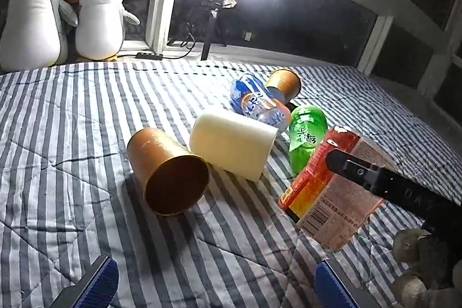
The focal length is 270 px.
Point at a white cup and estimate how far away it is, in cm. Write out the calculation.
Position in the image: (233, 142)
Endpoints: (193, 127), (268, 155)
Size in pixels = √((268 − 193)² + (155 − 127)²) = 80 px
Real size ≈ 9.6 cm
Distance = focal length × real size / size in pixels = 270 × 9.6 / 80 = 32.4 cm
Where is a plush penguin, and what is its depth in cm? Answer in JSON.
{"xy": [100, 35], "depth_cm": 51.2}
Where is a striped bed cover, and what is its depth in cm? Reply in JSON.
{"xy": [12, 187], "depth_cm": 25.3}
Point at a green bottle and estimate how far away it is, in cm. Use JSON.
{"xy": [306, 128], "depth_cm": 37.5}
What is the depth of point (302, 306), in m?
0.235
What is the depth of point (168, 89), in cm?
49.1
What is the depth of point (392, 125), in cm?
60.7
